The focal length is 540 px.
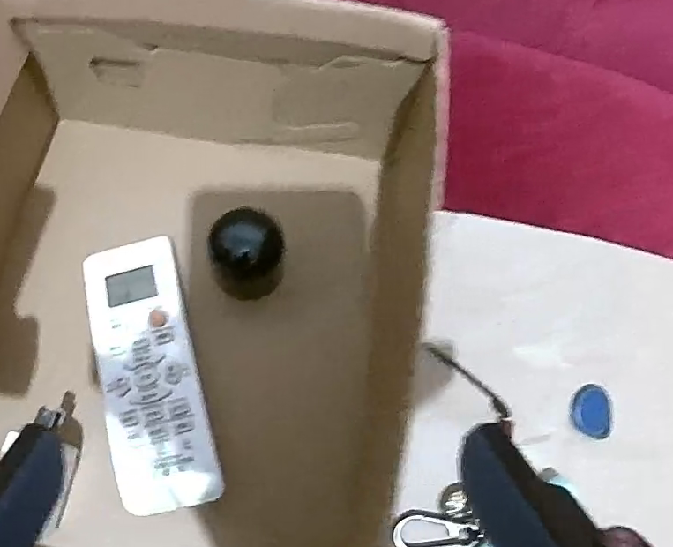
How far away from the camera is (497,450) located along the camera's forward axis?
0.301 ft

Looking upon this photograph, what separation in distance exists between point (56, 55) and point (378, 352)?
22.5 cm

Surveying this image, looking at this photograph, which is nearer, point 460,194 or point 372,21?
point 372,21

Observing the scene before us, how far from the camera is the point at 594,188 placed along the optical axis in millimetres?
324

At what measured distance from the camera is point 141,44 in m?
0.23

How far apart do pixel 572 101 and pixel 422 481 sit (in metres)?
0.28

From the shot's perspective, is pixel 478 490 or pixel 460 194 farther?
pixel 460 194

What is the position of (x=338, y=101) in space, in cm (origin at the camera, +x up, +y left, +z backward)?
(8.6, -0.2, -26.3)

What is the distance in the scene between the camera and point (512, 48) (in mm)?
373

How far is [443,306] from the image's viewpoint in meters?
0.29

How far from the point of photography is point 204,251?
11.09 inches

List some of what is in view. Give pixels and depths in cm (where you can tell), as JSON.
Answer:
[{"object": "blue tag", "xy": [594, 410], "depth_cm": 27.1}, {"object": "white remote", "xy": [153, 373], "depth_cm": 23.7}, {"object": "open cardboard box", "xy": [397, 233]}, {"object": "black round-topped jar", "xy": [246, 253], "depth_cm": 24.3}, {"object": "carabiner", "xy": [429, 527], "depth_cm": 25.0}]

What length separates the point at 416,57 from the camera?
0.721 feet

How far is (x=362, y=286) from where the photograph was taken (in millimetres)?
285

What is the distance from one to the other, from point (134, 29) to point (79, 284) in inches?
5.39

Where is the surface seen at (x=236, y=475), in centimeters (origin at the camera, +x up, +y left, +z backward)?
(-9.7, 4.6, -24.5)

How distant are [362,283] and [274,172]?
0.08 m

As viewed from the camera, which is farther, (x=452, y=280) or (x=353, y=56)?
(x=452, y=280)
